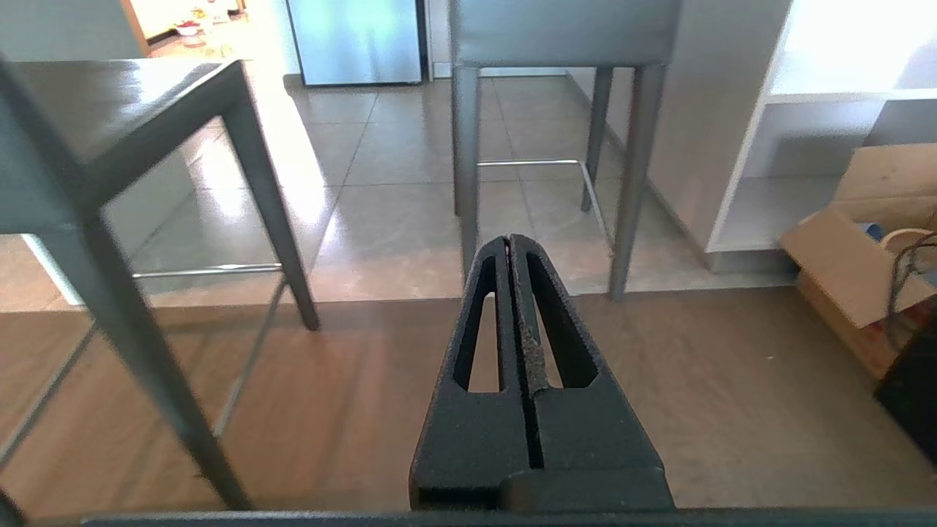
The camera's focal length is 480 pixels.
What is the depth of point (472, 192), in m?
0.98
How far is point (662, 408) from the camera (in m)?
0.90
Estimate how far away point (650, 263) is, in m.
1.27
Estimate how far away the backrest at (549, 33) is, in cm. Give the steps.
Real size ≈ 38.1 cm
Opposite edges: (451, 33), (675, 33)
Size in the image = 675 − 451 = 224 px
Distance = focal length × real size / size in the image = 480 × 38.1 / 224 = 81.6 cm
